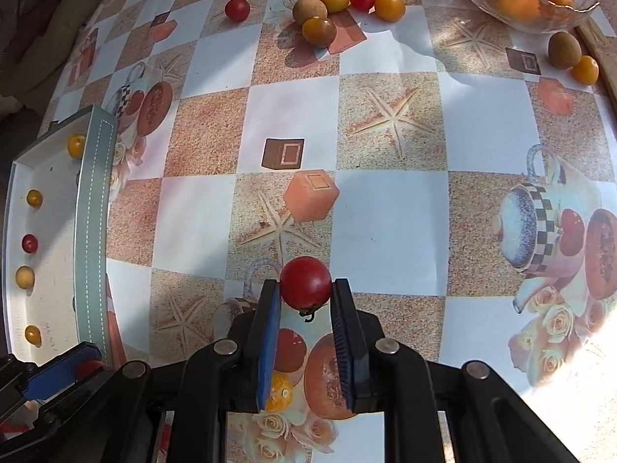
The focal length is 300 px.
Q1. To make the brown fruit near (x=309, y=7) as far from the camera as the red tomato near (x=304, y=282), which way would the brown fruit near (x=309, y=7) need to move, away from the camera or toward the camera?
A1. Toward the camera

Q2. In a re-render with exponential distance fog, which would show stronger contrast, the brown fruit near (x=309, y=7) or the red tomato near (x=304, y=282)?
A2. The red tomato

